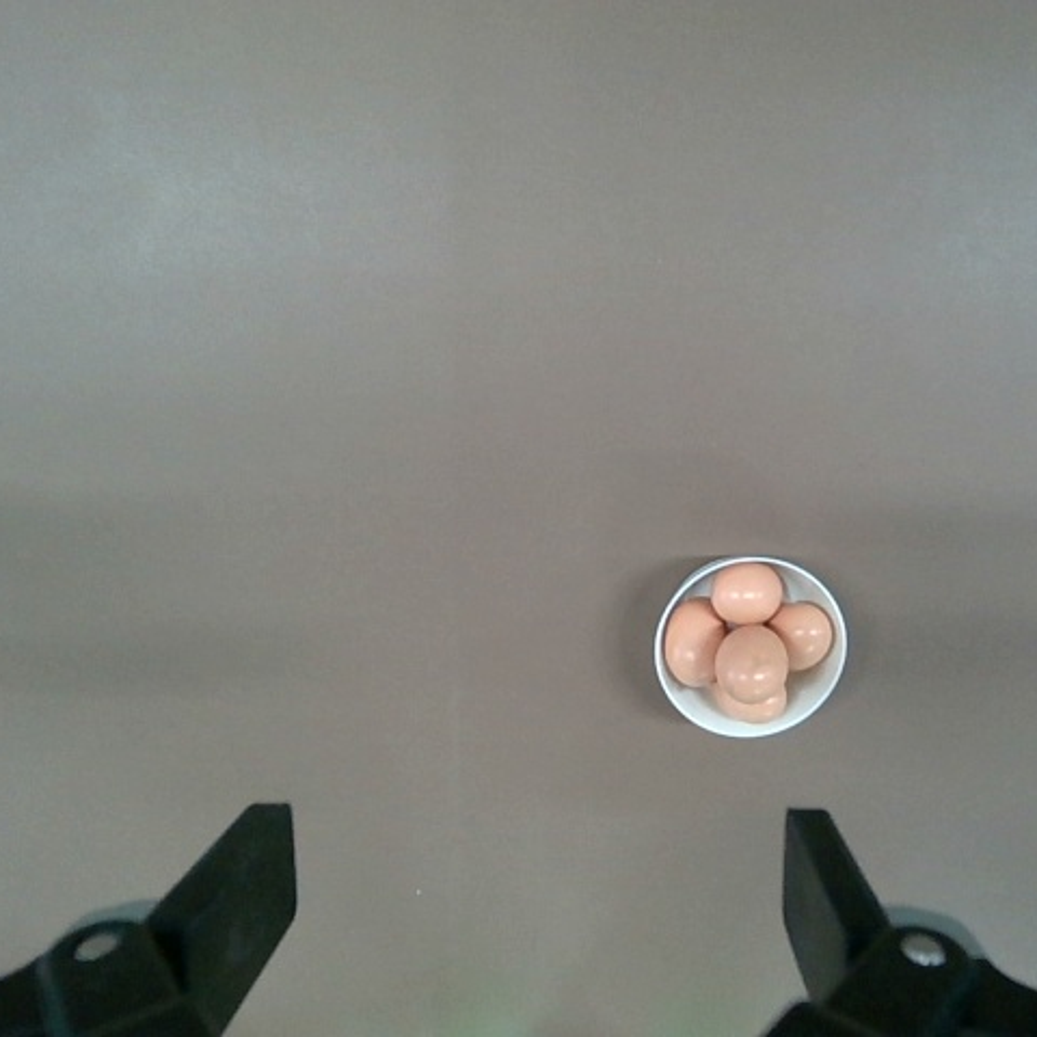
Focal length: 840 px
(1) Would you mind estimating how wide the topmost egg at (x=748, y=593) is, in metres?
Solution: 0.044 m
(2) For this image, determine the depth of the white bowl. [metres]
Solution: 0.529 m
